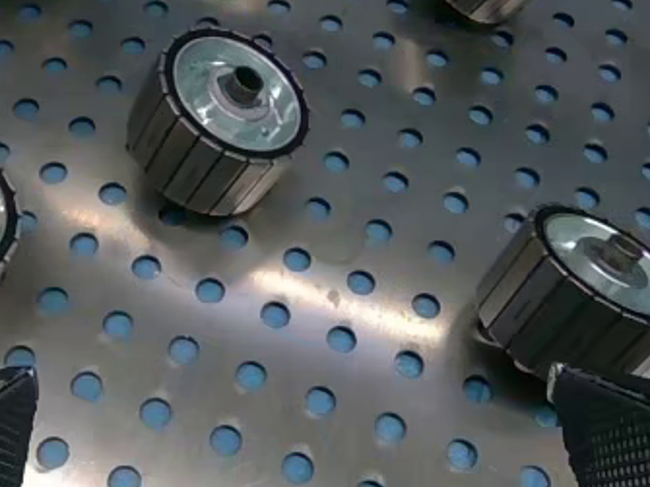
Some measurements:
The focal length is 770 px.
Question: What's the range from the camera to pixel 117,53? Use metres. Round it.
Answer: 0.21 meters

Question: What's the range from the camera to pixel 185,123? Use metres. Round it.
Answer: 0.16 meters

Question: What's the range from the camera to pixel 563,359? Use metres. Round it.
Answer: 0.17 meters

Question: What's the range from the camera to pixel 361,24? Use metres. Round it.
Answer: 0.23 meters

